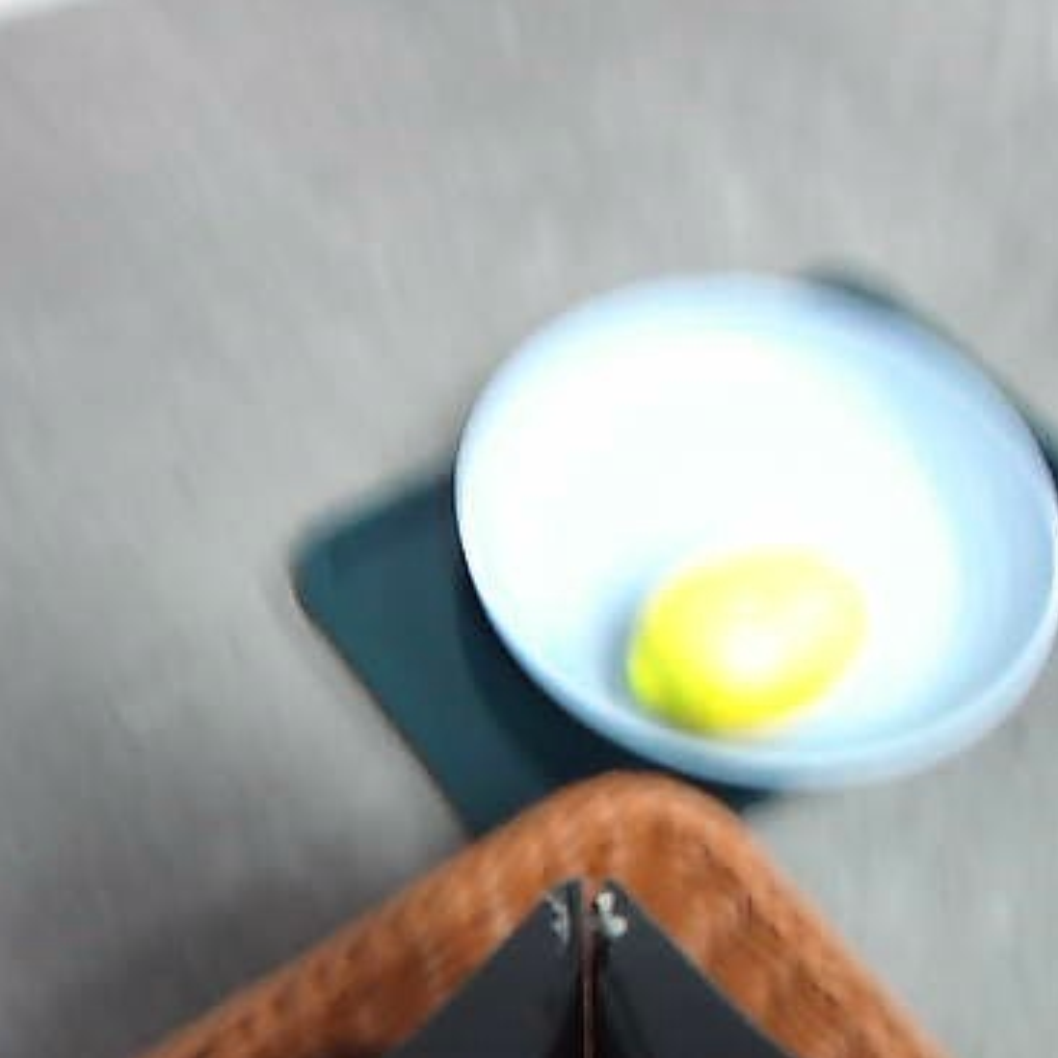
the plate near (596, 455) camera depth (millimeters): 480
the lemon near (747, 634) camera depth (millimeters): 380
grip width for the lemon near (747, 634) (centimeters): 7.2
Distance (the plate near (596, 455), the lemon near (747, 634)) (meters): 0.128
